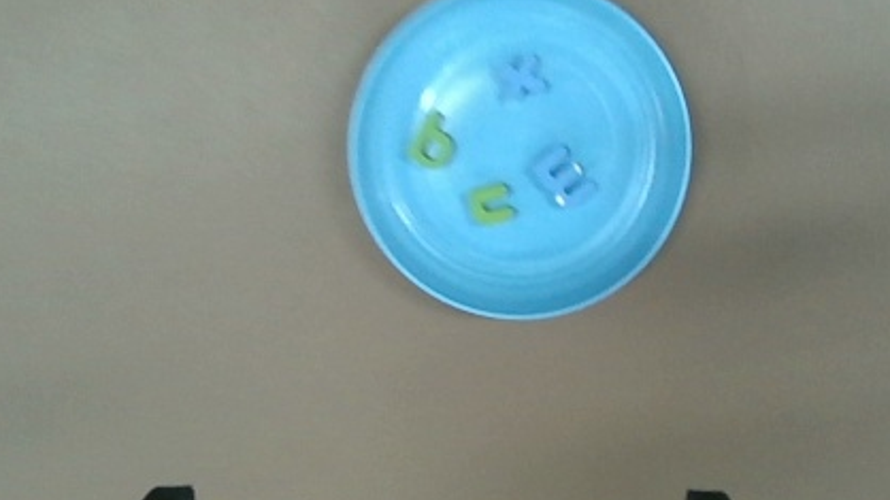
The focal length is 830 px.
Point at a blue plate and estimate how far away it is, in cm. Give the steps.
Position in the image: (520, 143)
Opposite edges: (348, 147), (690, 147)
Span in pixels = 690 − 348 = 342 px
Real span ≈ 20.1 cm
Distance = focal length × real span / span in pixels = 830 × 20.1 / 342 = 48.8 cm
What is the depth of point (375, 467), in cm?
54.0
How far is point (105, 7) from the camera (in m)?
0.489
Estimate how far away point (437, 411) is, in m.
0.535
